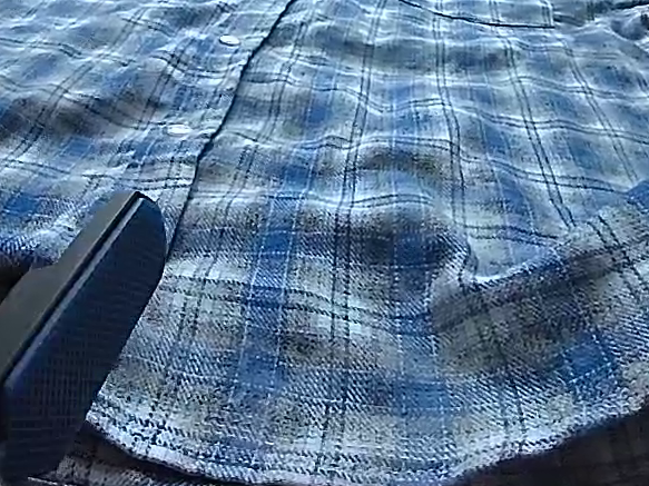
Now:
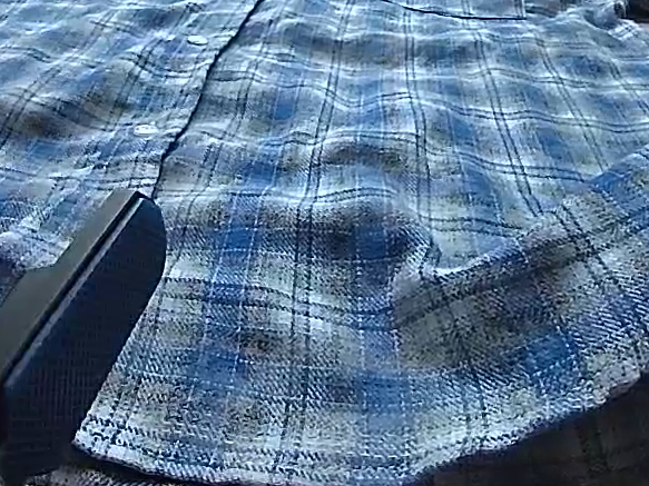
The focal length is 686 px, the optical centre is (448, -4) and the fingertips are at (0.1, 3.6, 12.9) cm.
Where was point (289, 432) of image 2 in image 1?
[329, 434]
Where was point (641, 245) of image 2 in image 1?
out of view
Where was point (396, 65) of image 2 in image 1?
[427, 70]
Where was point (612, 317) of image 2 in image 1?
[647, 327]
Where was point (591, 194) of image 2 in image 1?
[627, 205]
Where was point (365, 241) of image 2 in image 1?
[403, 247]
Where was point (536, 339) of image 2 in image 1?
[572, 347]
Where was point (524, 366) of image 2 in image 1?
[561, 373]
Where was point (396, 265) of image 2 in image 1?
[434, 271]
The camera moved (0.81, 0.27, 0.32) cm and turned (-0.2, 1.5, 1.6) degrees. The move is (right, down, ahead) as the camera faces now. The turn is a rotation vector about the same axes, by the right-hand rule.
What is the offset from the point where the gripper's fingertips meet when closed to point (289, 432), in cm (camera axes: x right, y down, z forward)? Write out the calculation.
In image 1: (329, 434)
Lens distortion: too large to triangulate
Depth ≈ 13.2 cm
Right of the camera ≈ -3.7 cm
Down from the camera ≈ 10.1 cm
Offset = (right, down, depth) - fingertips = (-3.7, 10.1, 13.2) - (0.1, 3.6, 12.9) = (-3.8, 6.5, 0.3) cm
Between the fingers? no
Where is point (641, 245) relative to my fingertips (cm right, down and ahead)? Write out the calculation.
In image 1: out of view, so can't triangulate
Depth ≈ 17.1 cm
Right of the camera ≈ 5.2 cm
Down from the camera ≈ 6.7 cm
Offset = (right, down, depth) - fingertips = (5.2, 6.7, 17.1) - (0.1, 3.6, 12.9) = (5.1, 3.1, 4.2) cm
Between the fingers? no
